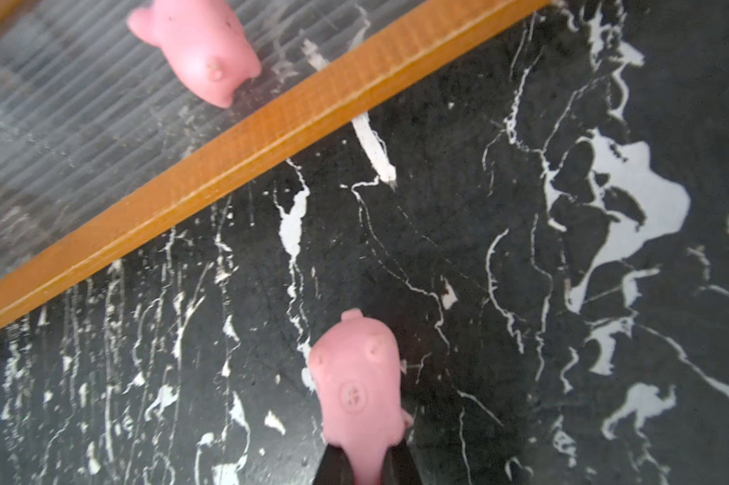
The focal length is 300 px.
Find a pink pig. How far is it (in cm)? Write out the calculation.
Position in the image: (189, 24)
Opposite edges: (172, 67), (231, 9)
Size in pixels = √((231 − 172)² + (67 − 9)²) = 83 px
Actual size ≈ 3.0 cm
Distance = focal length × actual size ÷ size in pixels = 300 × 3.0 ÷ 83 = 10.8 cm
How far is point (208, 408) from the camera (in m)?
0.138
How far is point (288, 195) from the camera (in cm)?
13.8
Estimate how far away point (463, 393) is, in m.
0.110
